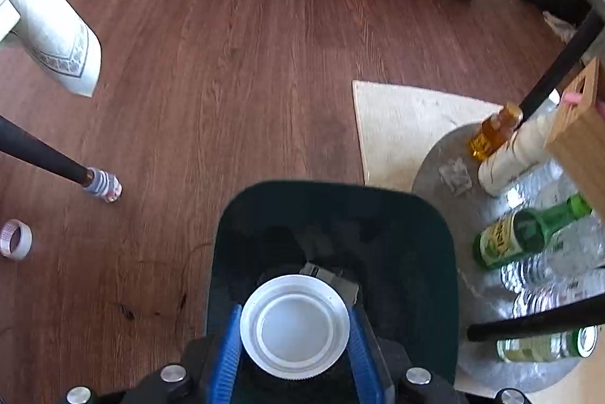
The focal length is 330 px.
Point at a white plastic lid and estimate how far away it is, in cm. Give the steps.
Pixel: (295, 327)
Edge pixels: (250, 357), (340, 295)
Span in the image = sqrt((340 - 250)^2 + (357 - 295)^2) = 109 px
Physical span ≈ 4.2 cm
Depth = focal length * physical span / span in the image = 330 * 4.2 / 109 = 12.7 cm
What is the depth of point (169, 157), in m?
0.616
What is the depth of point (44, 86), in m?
0.675
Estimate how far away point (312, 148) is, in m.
0.634
